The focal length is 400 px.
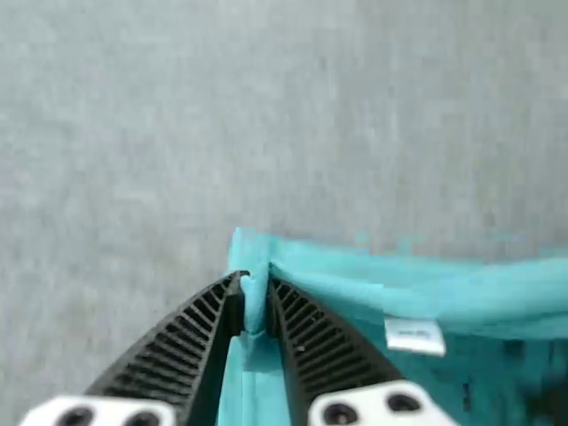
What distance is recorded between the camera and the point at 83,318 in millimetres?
219

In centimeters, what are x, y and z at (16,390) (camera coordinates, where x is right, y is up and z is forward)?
(-13.4, -9.5, 21.0)

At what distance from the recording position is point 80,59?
286 millimetres

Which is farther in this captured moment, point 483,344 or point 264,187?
point 264,187

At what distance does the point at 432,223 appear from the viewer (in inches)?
8.58

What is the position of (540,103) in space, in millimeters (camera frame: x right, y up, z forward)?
(155, 61, 238)

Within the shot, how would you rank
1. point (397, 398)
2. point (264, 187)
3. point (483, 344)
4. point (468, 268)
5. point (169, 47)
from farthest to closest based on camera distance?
point (169, 47) > point (264, 187) > point (468, 268) > point (483, 344) > point (397, 398)

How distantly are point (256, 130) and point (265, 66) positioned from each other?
4.9 centimetres

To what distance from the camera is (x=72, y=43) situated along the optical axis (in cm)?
29.3

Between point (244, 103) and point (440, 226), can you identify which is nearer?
point (440, 226)

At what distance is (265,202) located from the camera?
233 mm

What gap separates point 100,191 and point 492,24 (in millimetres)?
268

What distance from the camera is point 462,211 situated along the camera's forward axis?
0.219 meters

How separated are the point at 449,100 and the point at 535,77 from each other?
0.177ft

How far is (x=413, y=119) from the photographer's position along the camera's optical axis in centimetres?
24.2

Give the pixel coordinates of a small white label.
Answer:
[414, 335]

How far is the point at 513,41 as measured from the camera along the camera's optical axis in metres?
0.255

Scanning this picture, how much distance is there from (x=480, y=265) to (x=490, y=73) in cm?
12.2
